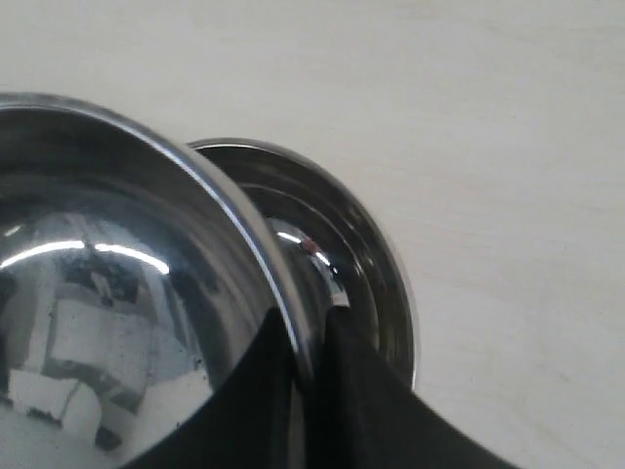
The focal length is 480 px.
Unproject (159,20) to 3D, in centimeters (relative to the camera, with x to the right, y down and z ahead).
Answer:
(-8.7, -11.2, 27.8)

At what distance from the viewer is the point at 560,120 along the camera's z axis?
19.7 cm

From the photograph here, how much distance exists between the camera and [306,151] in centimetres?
23.4

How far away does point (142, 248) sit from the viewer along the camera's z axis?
151mm

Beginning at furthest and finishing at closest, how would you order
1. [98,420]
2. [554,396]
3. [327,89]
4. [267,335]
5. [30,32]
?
[30,32] → [327,89] → [554,396] → [98,420] → [267,335]

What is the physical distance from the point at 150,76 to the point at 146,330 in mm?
175

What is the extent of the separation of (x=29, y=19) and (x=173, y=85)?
0.130 m

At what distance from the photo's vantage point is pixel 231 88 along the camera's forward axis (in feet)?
0.834

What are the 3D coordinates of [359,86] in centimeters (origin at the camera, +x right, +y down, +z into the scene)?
(2.3, -6.1, 22.9)

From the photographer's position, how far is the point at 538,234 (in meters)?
0.193

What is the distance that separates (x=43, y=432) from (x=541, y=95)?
217mm

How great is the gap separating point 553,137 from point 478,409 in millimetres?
113

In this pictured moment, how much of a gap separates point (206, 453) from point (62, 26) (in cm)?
32.0

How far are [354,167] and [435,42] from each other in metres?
0.067

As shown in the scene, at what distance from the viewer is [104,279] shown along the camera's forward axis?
0.151 meters

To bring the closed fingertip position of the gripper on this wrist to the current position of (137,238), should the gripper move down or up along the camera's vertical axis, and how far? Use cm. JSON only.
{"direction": "up", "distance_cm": 2.5}

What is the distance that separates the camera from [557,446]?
0.180 metres

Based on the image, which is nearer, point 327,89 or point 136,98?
point 327,89

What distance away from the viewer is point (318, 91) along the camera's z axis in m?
0.236

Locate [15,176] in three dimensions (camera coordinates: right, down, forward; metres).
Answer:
(-0.090, -0.012, 0.148)

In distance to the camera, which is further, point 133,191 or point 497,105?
point 497,105

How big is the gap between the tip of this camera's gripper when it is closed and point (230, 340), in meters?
0.035

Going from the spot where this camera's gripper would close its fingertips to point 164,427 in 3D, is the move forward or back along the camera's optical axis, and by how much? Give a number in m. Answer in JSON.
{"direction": "forward", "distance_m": 0.023}

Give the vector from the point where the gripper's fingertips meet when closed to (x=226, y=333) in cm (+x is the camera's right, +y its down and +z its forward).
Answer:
(-2.5, 0.4, 2.5)

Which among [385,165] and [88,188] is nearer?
[88,188]

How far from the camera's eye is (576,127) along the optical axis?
0.194 m

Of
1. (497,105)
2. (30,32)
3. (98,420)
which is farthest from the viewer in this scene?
(30,32)
